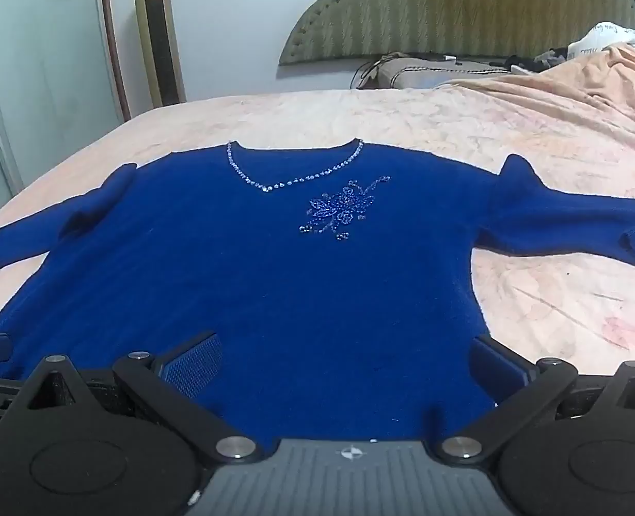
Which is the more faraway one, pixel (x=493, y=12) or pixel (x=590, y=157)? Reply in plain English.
That's pixel (x=493, y=12).
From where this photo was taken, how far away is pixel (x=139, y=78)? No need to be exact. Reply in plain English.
About 1461 mm.
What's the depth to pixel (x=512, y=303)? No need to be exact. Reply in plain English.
About 230 mm.
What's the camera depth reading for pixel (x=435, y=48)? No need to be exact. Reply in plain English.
The depth is 1364 mm.
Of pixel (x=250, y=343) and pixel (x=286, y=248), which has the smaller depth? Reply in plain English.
Going with pixel (x=250, y=343).
